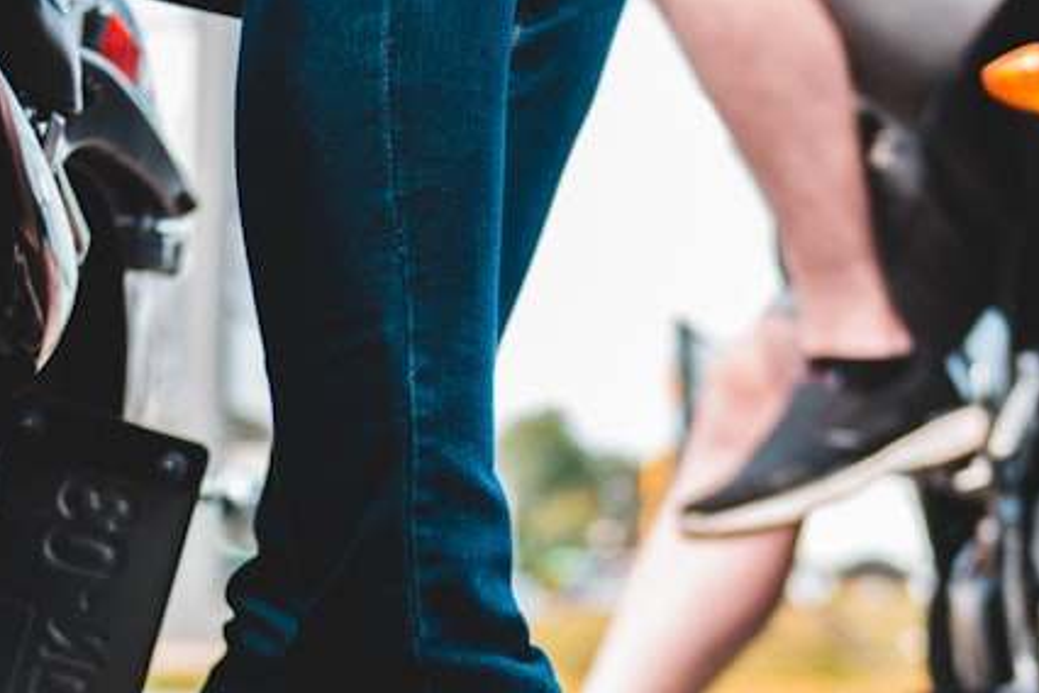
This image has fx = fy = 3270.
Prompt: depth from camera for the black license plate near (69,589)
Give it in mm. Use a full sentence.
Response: The black license plate near (69,589) appears at a camera distance of 1799 mm.

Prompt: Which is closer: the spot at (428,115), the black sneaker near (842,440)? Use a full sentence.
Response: The spot at (428,115) and the black sneaker near (842,440) differ in depth, and the closer of them is the spot at (428,115).

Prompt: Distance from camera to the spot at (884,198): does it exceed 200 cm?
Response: Yes

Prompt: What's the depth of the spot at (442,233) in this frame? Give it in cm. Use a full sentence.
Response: The estimated depth of the spot at (442,233) from the camera is 166.1 cm.

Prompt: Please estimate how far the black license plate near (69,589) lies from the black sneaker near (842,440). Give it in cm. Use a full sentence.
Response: The segment joining the black license plate near (69,589) and the black sneaker near (842,440) has a length of 82.0 cm.

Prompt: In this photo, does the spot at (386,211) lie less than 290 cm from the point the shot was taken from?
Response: Yes

